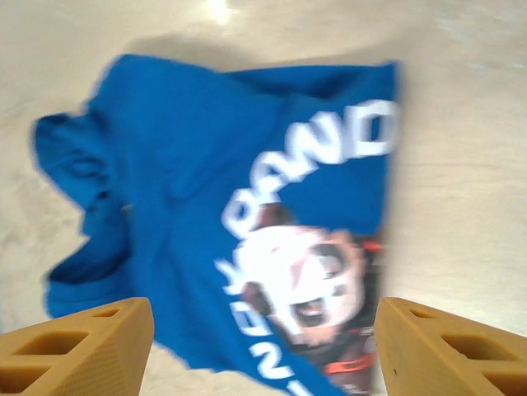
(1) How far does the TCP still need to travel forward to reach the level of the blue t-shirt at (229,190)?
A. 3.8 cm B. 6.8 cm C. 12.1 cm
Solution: C
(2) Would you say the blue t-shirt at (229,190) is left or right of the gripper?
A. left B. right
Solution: A
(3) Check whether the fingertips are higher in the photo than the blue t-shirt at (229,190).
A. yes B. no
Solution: B
